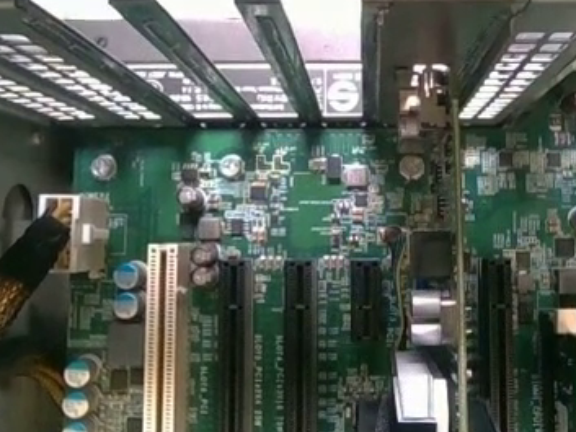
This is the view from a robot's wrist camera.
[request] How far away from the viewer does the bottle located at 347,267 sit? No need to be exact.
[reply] The camera can't see the bottle from here.
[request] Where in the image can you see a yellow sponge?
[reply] I can't answer that: there isn't a yellow sponge in the photo.
